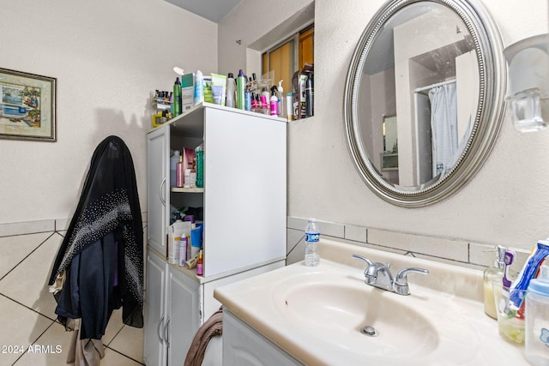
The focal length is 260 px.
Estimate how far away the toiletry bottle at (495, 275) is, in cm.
62.5
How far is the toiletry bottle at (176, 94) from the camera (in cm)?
130.6
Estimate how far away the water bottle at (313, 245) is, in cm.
104.2
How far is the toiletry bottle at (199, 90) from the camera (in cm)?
112.3
